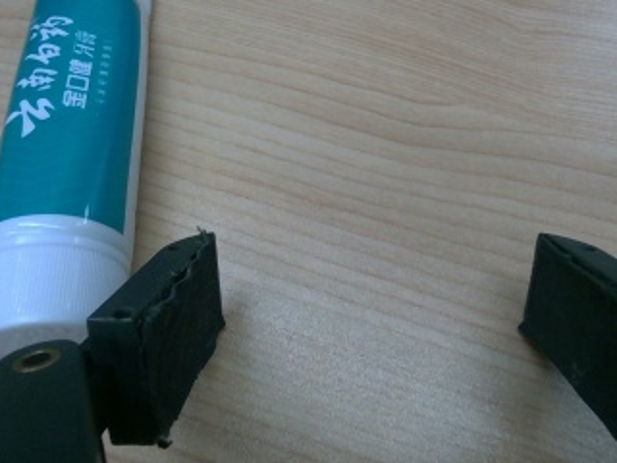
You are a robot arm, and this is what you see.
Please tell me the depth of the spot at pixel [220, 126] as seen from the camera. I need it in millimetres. ~139 mm
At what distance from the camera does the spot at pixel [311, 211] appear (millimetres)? ~122 mm
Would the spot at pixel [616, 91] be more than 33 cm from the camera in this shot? nope
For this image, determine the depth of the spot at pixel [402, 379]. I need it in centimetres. ~10.0 cm
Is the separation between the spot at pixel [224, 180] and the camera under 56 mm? nope
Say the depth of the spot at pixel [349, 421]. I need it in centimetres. ~9.7 cm
